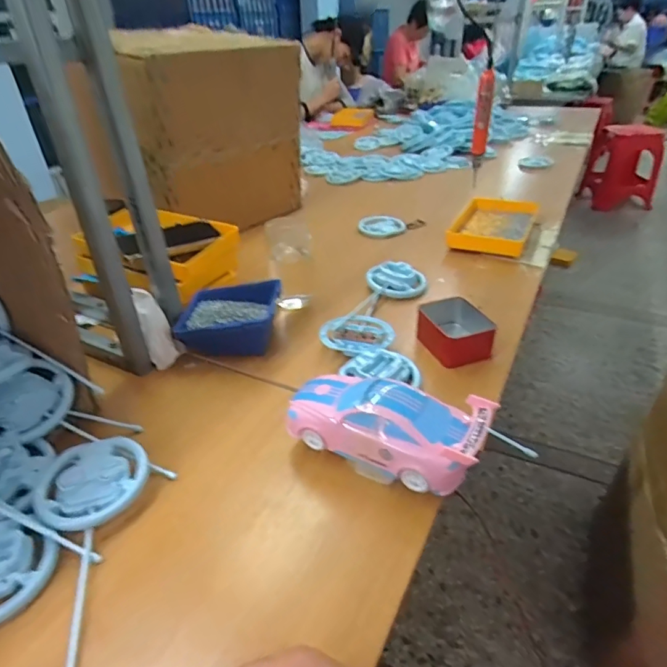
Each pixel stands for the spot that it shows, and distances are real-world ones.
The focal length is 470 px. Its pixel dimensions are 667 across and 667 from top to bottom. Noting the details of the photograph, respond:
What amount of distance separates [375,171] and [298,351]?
0.787m

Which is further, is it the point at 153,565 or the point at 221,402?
the point at 221,402

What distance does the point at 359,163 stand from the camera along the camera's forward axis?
4.390 ft

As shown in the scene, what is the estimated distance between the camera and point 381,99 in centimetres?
199.0

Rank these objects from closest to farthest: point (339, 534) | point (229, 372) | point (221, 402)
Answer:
point (339, 534) < point (221, 402) < point (229, 372)

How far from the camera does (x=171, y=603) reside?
0.396 m

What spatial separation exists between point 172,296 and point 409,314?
35.2 centimetres

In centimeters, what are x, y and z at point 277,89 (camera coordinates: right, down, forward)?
(-11.4, -49.9, 95.6)

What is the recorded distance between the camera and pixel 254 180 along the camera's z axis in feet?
3.394

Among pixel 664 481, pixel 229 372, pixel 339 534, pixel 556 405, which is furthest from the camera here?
pixel 556 405

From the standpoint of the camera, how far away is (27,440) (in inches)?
20.26

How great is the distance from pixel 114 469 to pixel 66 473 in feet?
0.155

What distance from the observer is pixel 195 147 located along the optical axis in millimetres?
897

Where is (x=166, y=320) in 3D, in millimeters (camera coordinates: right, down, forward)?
(-230, -18, 643)

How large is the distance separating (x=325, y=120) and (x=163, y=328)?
4.940 ft

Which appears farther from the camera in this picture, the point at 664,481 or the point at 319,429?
the point at 664,481

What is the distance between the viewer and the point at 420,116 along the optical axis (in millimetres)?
1597

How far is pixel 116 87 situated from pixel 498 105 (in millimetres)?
1448

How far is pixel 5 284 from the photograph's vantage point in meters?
0.539

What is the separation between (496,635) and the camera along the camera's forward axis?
103.7 cm

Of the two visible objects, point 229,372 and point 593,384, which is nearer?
point 229,372

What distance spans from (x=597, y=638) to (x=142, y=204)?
122.2cm

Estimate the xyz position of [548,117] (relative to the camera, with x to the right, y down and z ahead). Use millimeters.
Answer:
(668, -672, 1451)
